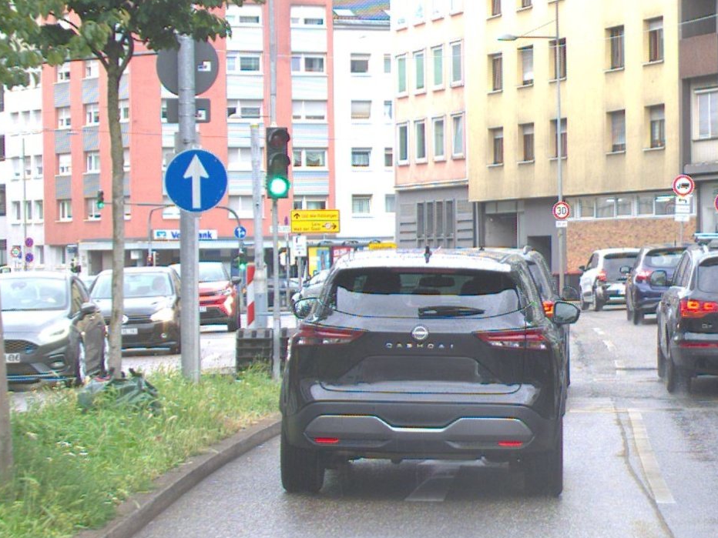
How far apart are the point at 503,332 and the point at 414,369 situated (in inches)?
23.1

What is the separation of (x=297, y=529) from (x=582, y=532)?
163 centimetres

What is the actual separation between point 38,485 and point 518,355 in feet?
12.2

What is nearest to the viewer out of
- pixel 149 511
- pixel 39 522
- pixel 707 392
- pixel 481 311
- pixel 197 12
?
pixel 39 522

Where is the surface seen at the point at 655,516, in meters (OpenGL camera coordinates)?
(1.81, -1.50, -16.00)

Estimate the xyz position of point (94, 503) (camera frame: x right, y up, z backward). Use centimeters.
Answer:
(-138, -122, -1383)

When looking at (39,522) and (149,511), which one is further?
(149,511)

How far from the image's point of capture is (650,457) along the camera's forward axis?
68.0 ft

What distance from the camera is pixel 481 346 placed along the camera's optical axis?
1616 centimetres

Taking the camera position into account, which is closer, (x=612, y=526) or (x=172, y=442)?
(x=612, y=526)

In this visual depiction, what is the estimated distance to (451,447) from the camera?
53.0 ft

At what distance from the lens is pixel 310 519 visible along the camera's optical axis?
15.6m

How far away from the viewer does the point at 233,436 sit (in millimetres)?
20059

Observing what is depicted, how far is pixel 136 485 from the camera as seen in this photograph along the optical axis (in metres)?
15.4

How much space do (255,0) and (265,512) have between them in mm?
5438

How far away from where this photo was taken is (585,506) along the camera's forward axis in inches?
648

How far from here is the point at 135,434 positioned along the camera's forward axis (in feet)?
59.6

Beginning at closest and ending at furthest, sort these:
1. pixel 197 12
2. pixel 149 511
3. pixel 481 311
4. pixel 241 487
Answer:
pixel 149 511 → pixel 481 311 → pixel 241 487 → pixel 197 12

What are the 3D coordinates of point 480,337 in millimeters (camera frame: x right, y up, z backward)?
(745, -419, -16162)

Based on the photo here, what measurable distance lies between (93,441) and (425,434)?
7.40 ft

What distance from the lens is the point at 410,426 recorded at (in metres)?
16.1

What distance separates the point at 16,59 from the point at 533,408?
4.22m
